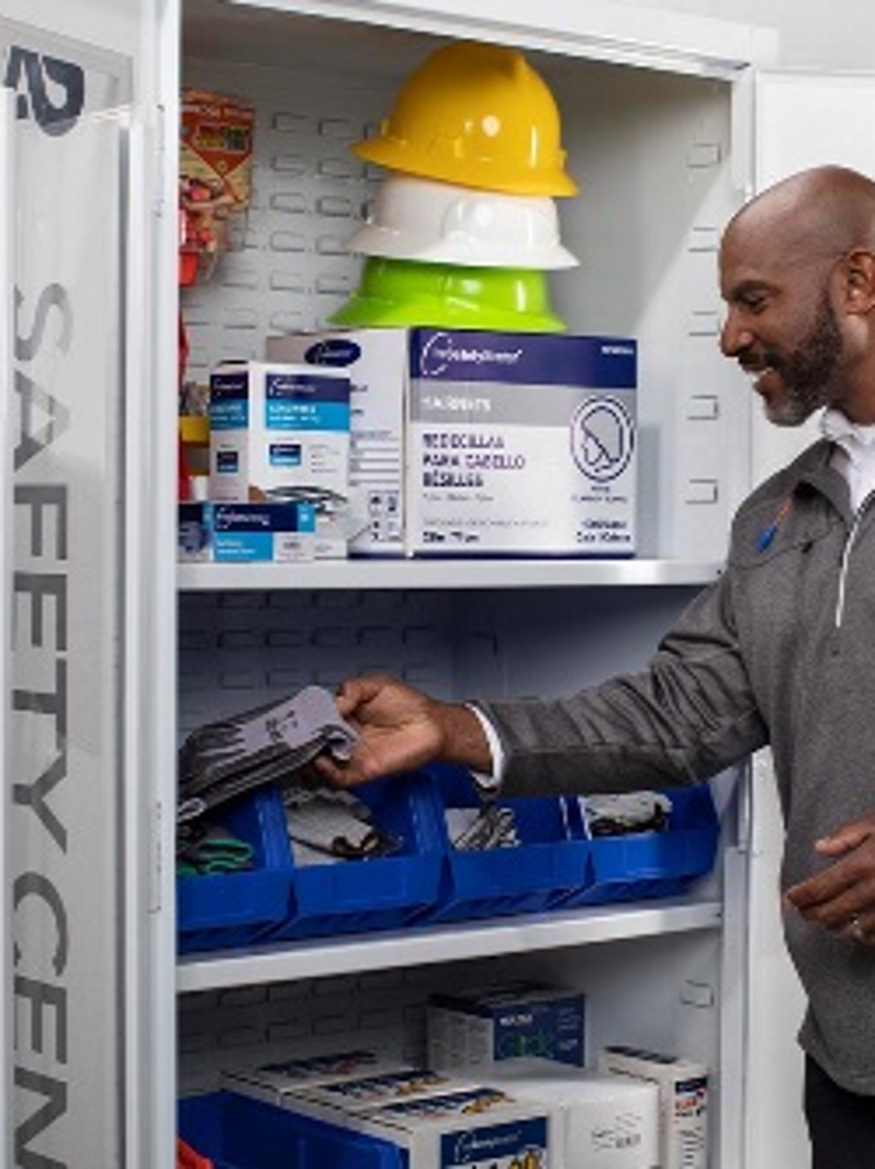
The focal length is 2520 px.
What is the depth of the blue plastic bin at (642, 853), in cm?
302.9
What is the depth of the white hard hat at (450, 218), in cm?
294.3
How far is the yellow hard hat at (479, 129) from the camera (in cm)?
294.8
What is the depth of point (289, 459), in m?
2.691
